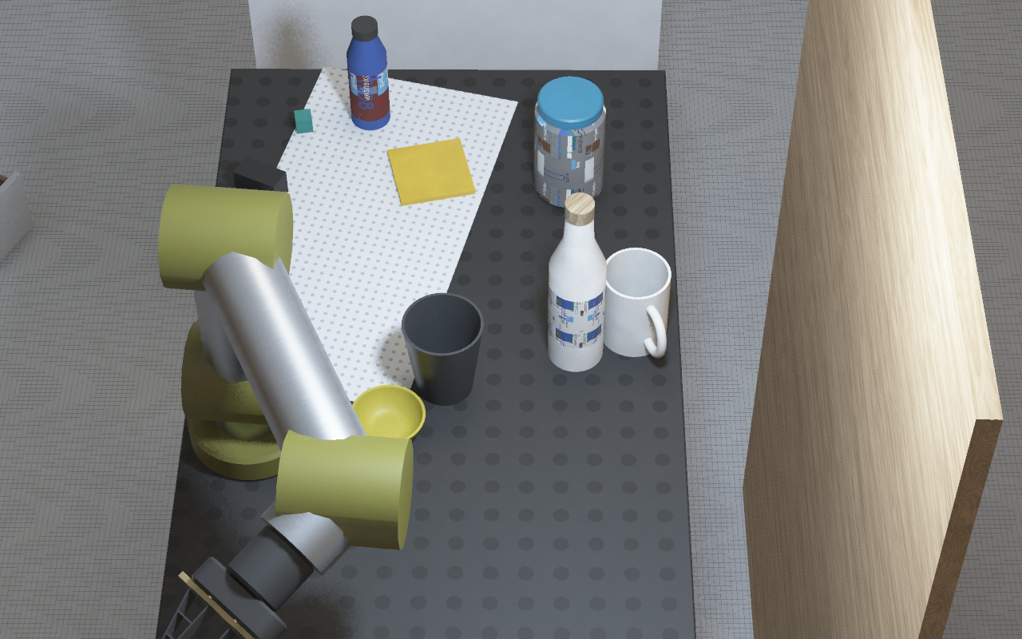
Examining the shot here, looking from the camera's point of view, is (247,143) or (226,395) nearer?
(226,395)

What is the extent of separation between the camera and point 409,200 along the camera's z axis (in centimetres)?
248.3

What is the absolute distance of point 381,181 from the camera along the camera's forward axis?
2.51m

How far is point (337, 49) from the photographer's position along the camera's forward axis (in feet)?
9.64

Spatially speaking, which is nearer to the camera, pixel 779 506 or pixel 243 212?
pixel 243 212

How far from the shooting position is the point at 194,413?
2183 millimetres

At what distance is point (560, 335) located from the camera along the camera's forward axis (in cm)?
229.1

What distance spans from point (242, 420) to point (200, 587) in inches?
11.76

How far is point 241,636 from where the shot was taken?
1.90 m

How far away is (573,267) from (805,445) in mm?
497

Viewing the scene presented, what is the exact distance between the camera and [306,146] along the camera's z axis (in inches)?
100.34

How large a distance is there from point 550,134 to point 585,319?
9.65 inches

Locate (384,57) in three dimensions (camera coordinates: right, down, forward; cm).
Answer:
(-14.5, -30.0, 249.7)

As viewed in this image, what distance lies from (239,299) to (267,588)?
0.894 feet

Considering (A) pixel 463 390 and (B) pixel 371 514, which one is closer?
(B) pixel 371 514

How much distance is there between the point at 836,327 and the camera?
7.596 ft

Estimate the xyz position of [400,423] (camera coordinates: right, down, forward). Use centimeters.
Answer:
(-11.6, 10.9, 227.9)
